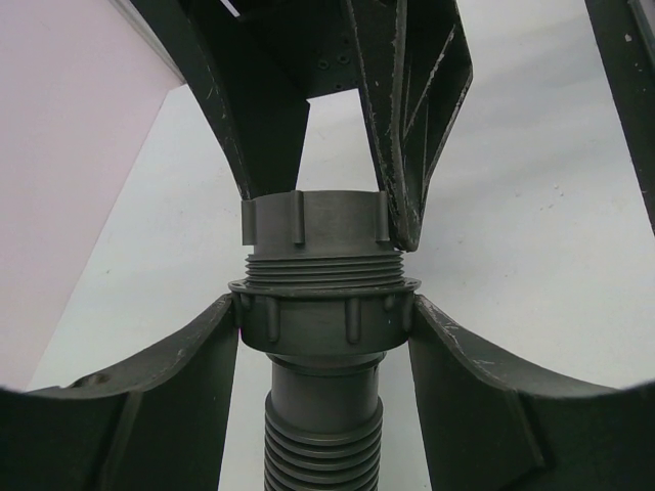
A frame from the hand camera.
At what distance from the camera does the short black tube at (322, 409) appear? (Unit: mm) about 132 mm
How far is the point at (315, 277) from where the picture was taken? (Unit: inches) about 4.5 in
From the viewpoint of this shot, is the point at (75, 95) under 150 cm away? yes
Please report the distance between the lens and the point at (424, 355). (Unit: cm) about 12.1 cm
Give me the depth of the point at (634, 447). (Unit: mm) about 43 mm
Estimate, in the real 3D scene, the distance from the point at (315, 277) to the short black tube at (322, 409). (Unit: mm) about 49 mm
